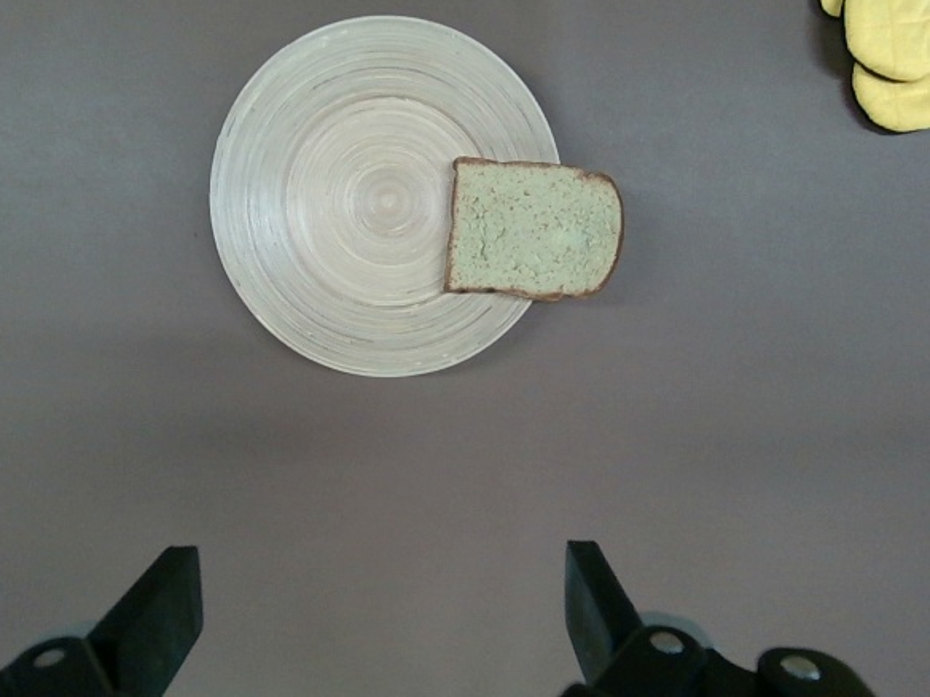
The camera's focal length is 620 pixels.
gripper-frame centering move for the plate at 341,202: 65mm left and 134mm up
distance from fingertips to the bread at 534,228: 381mm
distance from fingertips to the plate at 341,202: 426mm
